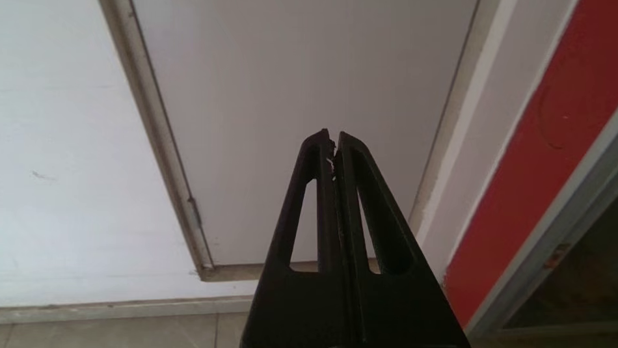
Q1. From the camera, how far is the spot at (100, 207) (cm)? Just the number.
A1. 89.4

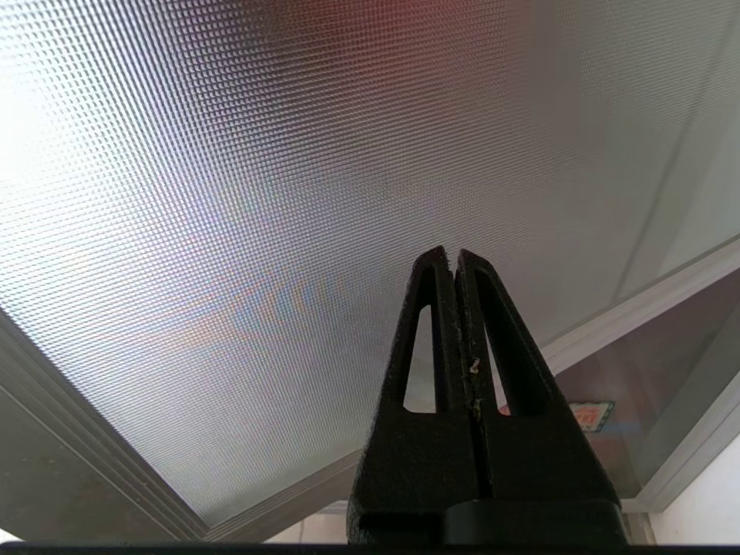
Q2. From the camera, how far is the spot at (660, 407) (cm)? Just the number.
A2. 63.9

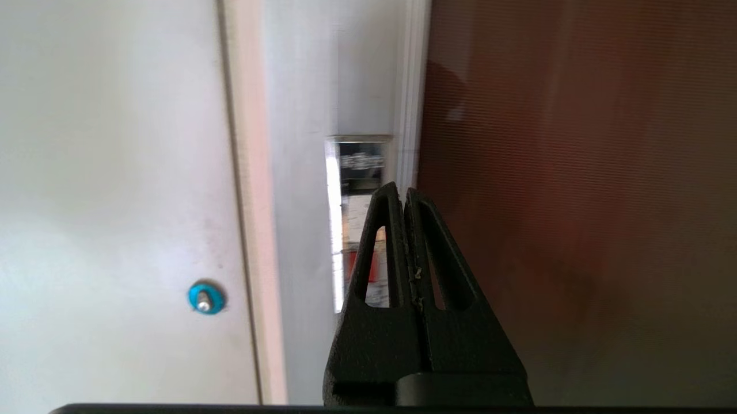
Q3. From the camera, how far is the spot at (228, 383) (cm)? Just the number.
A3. 56.1

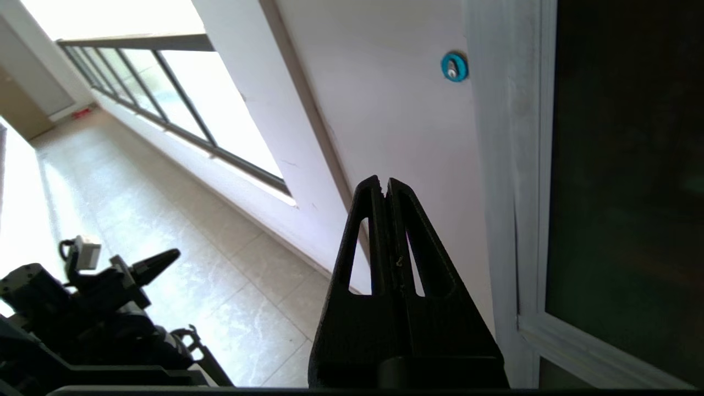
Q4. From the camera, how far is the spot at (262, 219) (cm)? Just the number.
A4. 230.9

